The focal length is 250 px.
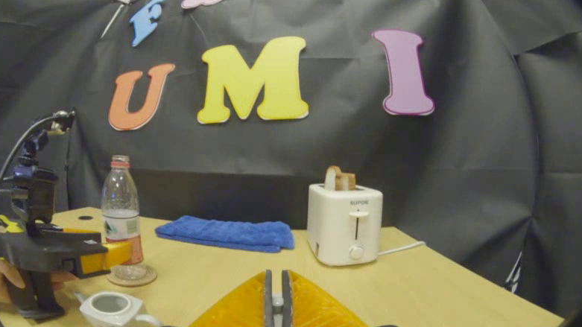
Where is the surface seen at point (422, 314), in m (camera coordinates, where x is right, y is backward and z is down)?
(0.179, -0.220, 0.227)

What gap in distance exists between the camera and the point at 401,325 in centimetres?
20.5

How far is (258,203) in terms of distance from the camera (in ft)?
2.247

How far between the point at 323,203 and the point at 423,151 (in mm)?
359

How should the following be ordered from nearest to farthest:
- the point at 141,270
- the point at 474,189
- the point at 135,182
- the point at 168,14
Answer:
the point at 141,270, the point at 474,189, the point at 135,182, the point at 168,14

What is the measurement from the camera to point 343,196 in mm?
412

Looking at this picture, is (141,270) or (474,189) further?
(474,189)

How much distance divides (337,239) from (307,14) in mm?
812

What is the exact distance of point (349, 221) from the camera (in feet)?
1.338

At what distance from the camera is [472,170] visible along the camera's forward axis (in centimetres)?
52.7

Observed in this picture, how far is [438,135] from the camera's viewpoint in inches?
22.21

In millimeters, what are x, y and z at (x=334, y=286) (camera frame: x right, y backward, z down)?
(75, -340, 229)

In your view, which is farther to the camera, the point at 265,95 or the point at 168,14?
the point at 168,14

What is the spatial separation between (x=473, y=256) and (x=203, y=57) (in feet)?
3.837

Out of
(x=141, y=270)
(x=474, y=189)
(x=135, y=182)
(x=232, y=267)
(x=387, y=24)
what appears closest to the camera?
(x=141, y=270)

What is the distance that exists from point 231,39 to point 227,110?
0.322 m

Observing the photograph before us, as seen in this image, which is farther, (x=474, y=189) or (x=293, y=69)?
(x=293, y=69)

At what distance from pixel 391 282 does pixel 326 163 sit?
15.61 inches

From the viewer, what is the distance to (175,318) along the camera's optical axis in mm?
218

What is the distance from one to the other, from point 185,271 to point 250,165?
393 mm

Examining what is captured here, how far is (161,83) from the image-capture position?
2.556 feet

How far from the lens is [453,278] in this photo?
0.296 m

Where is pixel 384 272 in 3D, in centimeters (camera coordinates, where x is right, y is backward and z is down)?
(17.3, -37.1, 22.6)
